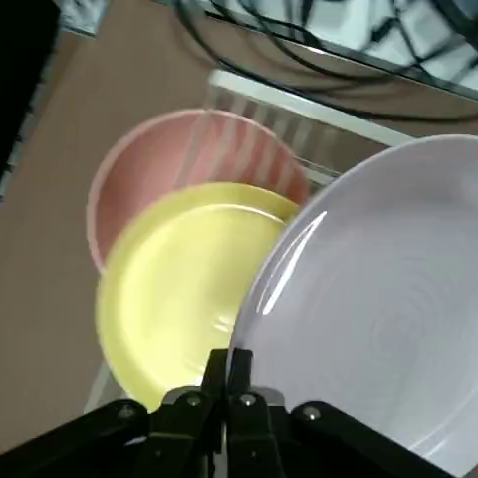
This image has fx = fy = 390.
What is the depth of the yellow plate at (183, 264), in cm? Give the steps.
Actual size ≈ 17.6 cm
Edge pixels: (123, 388), (227, 184)
Size in pixels = √((227 - 123)² + (388 - 184)²) = 229 px
Depth = focal length · actual size / size in pixels = 390 · 17.6 / 229 = 30.0 cm
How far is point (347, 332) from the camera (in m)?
0.17
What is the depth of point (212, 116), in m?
0.35
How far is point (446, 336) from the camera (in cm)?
18.8
